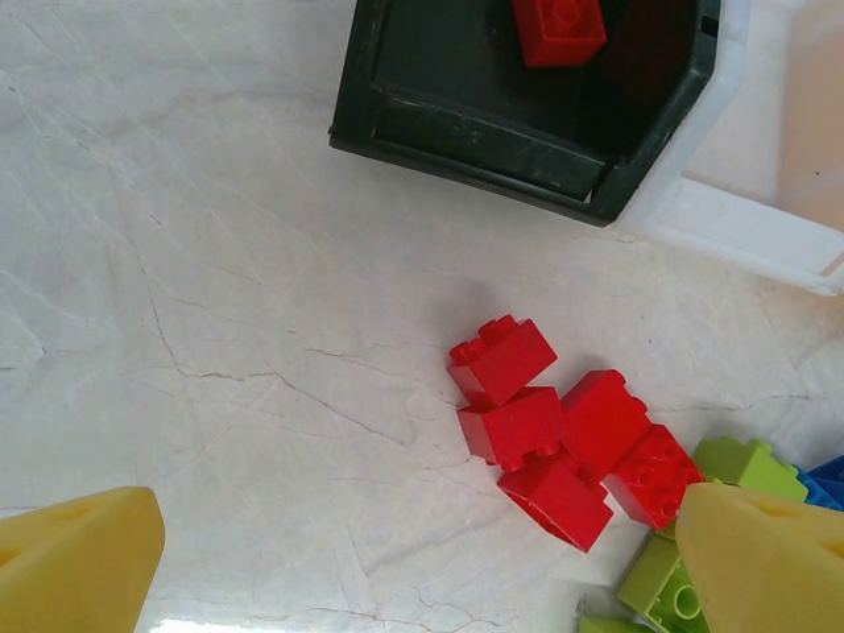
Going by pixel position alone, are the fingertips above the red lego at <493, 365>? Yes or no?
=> No.
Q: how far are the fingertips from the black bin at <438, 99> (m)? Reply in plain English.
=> The black bin at <438, 99> sits 0.146 m from the gripper's fingertips.
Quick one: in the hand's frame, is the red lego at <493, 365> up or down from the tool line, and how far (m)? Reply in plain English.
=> The up/down offset of the red lego at <493, 365> from the tool axis, in the end effector's frame, is 0.029 m down.
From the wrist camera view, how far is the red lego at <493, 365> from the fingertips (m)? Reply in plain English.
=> Distance from the claw tips to the red lego at <493, 365> is estimated at 0.107 m.
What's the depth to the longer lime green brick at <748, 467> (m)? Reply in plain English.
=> The longer lime green brick at <748, 467> appears at a camera distance of 0.213 m.
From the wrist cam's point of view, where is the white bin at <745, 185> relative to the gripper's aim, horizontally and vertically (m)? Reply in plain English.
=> Depth aside, aligning with the white bin at <745, 185> needs a move of 0.174 m right and 0.017 m up.
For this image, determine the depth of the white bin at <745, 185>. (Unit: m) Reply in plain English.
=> From the viewpoint of this photo, the white bin at <745, 185> is 0.269 m away.
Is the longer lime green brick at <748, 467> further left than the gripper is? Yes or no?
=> no
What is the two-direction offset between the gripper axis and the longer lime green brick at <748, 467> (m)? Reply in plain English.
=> Aligning the claw with the longer lime green brick at <748, 467> in the gripper's own frame takes 0.138 m right and 0.077 m down.
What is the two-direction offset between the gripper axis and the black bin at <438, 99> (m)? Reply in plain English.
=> To line the gripper up with the black bin at <438, 99> in its own frame, it should move 0.008 m right and 0.062 m up.
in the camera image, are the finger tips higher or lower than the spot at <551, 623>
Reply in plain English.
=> In the camera image, the finger tips appear higher than the spot at <551, 623>.
